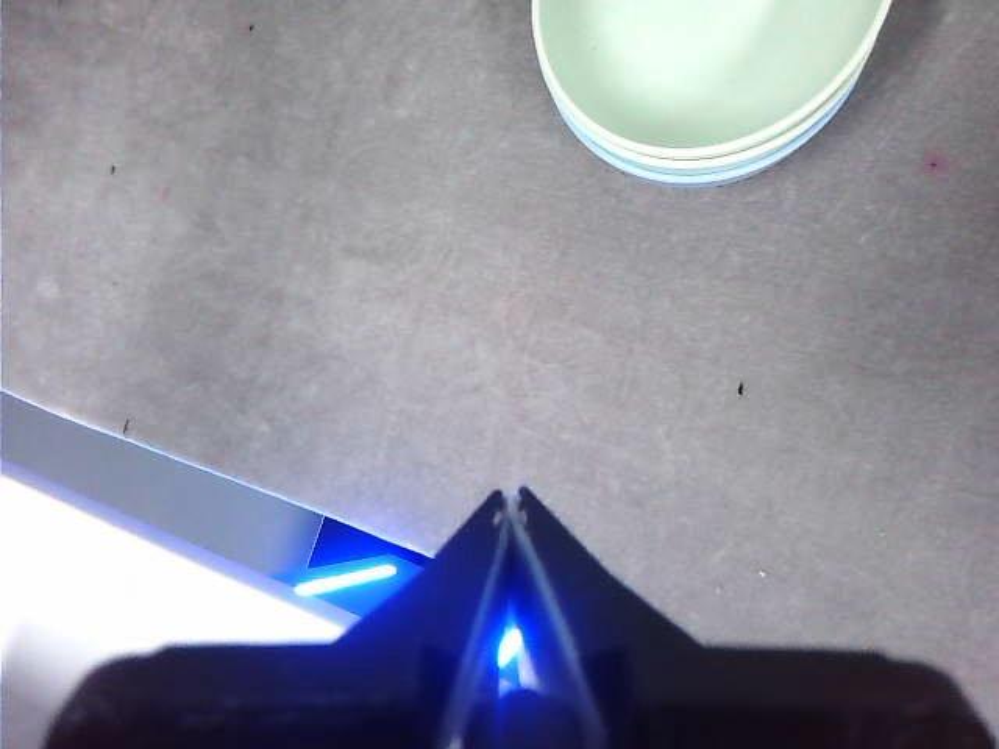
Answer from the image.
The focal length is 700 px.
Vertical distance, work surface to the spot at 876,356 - 0.0cm
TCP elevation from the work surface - 22.2cm
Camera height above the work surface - 35.3cm
